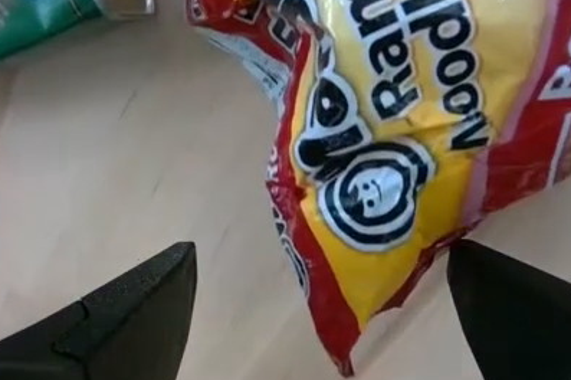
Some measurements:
In image terms, is the packet at 481,51 left of the end effector? Write 1 for yes and 0 for no. -> 0
To aim the TCP right at the packet at 481,51, is that up or down in the image? -> Up
